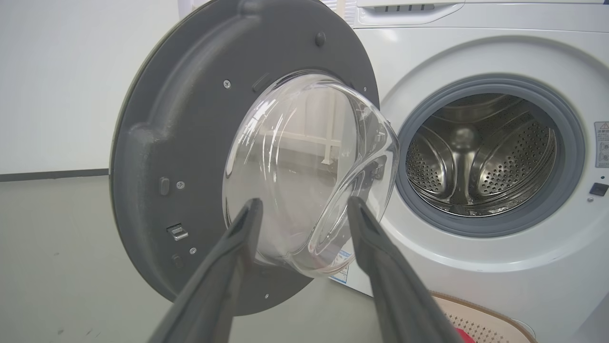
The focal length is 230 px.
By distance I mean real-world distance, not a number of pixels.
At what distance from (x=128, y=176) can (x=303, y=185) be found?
15.7 centimetres

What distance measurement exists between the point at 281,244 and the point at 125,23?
4.404 feet

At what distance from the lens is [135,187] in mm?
163

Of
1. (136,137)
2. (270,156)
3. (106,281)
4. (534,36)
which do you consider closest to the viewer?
(136,137)

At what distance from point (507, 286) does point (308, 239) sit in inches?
20.08

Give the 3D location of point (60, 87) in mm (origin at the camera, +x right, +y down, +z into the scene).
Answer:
(-1205, -388, 1070)

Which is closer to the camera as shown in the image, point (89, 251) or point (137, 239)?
point (137, 239)

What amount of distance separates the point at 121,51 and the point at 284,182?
4.281 feet

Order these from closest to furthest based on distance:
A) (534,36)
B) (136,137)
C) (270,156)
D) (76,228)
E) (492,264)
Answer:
(136,137) < (270,156) < (534,36) < (492,264) < (76,228)

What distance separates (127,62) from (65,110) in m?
0.420

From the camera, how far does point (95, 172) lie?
1259 mm

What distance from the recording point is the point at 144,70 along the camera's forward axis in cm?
16.3

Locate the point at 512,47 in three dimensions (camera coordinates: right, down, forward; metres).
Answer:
(0.349, -0.199, 0.370)

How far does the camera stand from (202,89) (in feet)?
0.602

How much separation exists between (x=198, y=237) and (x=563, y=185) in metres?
0.594

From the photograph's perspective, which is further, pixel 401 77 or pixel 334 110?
pixel 401 77

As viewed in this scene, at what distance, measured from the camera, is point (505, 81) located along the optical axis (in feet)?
1.277

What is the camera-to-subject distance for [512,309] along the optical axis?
1.570 feet

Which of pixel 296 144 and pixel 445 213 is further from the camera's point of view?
pixel 445 213

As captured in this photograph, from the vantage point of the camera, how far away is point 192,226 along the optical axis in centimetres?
19.9

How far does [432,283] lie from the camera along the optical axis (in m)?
0.553

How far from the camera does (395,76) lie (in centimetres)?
46.0

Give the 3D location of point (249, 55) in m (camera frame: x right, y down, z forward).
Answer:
(-0.050, -0.100, 0.209)
